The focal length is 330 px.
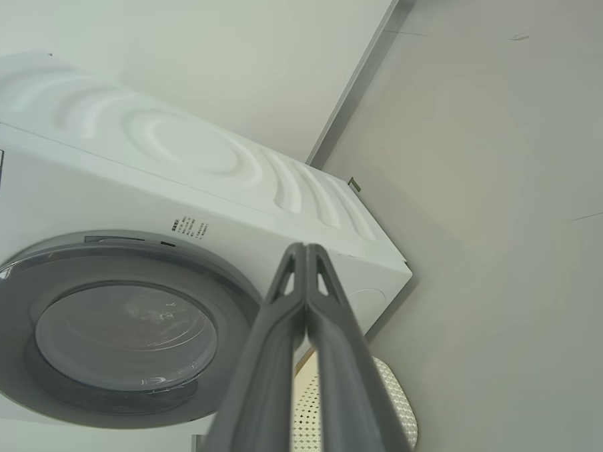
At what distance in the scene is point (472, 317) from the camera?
0.519m

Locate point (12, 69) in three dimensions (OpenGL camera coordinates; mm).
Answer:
(-431, 234, -453)

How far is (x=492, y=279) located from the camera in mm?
511

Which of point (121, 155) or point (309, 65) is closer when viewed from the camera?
point (121, 155)

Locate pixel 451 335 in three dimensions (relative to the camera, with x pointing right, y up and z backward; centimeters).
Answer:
(24.4, -17.9, -53.9)

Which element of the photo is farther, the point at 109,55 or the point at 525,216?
the point at 109,55

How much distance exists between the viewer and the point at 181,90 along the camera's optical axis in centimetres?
91.0

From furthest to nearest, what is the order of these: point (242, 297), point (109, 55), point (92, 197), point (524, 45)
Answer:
point (109, 55), point (524, 45), point (242, 297), point (92, 197)

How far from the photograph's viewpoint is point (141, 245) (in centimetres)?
39.3

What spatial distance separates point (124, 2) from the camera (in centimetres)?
77.0

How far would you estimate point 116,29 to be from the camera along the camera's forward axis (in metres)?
0.794

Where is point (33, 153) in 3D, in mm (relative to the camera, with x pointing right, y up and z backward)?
(-292, 79, -338)

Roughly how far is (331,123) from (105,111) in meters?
0.722

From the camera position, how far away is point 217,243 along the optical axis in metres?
0.469

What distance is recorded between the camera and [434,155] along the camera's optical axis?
70.9 cm

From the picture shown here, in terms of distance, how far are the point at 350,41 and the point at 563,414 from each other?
0.971 meters

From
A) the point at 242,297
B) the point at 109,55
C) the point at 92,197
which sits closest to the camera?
the point at 92,197

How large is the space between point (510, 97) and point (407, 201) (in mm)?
272

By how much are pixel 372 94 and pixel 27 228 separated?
0.947 meters

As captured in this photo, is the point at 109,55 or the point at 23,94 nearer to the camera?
the point at 23,94

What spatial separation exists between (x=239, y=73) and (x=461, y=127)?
2.015ft

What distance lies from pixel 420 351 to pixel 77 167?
0.588 m

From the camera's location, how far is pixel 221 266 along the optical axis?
459mm
